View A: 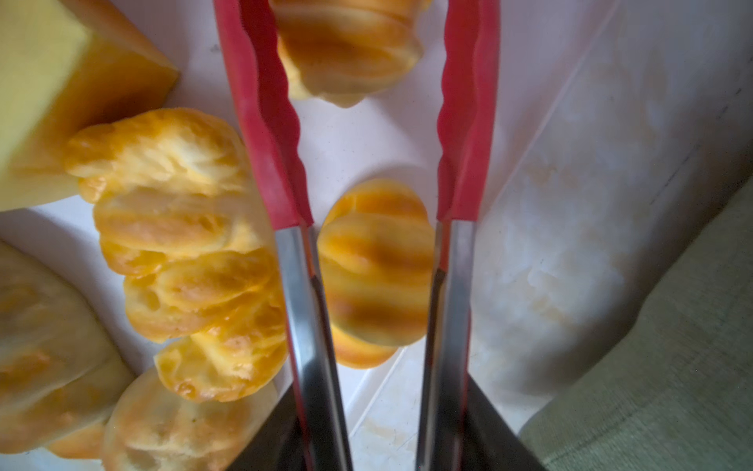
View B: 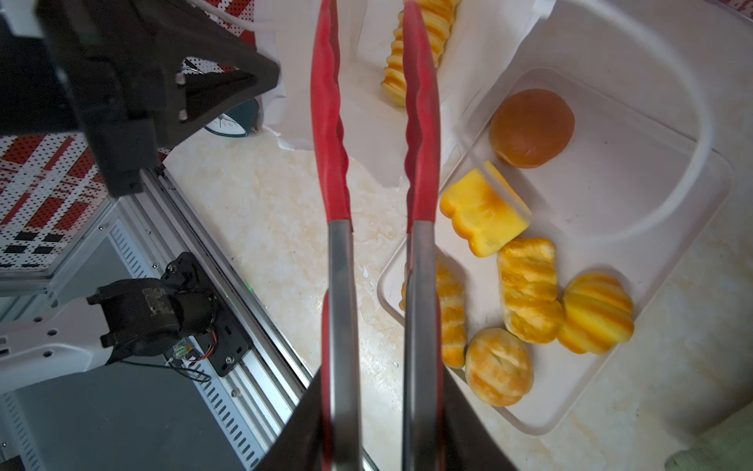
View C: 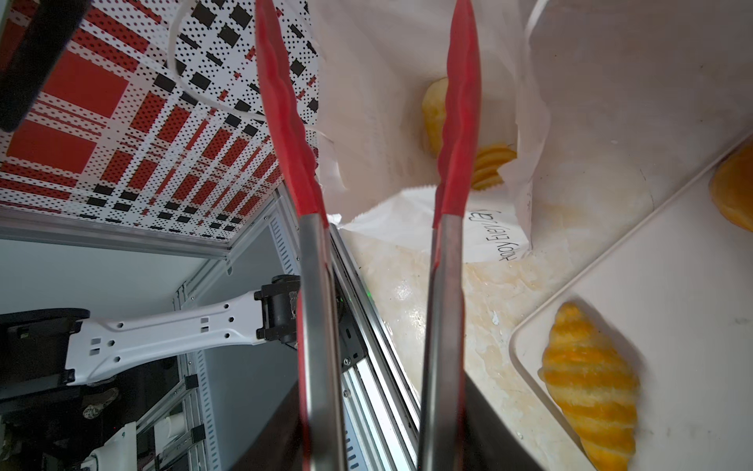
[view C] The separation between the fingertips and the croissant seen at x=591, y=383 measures 10.6 inches.
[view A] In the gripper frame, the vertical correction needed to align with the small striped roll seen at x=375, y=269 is 1.0 inches up.
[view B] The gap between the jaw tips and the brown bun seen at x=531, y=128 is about 13.2 inches.
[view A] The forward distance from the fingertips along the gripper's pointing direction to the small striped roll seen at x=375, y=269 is 1.1 inches.
